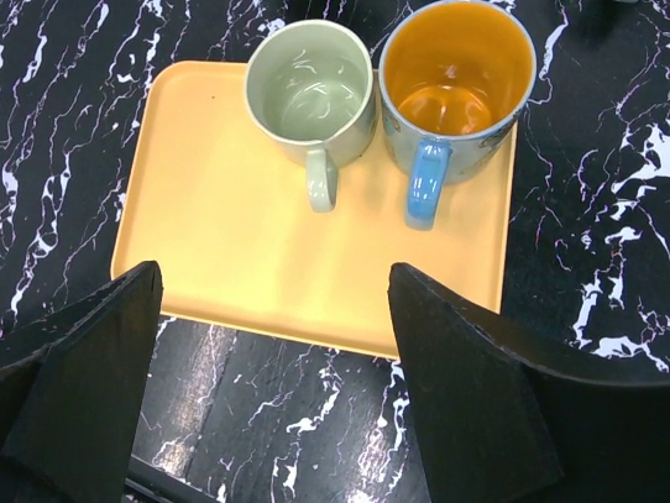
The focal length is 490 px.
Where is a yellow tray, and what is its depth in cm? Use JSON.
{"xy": [225, 244], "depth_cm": 40.1}
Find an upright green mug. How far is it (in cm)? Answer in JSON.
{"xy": [312, 95], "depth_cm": 40.0}
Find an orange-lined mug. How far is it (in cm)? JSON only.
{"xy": [456, 71], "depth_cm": 34.5}
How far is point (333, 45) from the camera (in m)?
0.336
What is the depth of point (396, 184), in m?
0.377
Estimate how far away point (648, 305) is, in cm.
32.6
